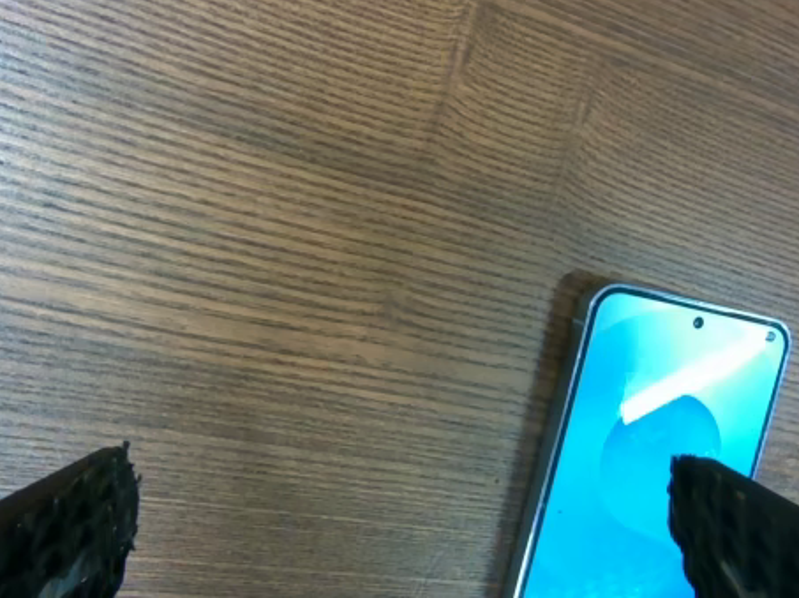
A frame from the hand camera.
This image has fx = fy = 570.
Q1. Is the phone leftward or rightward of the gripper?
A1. right

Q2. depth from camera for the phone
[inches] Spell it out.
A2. six inches

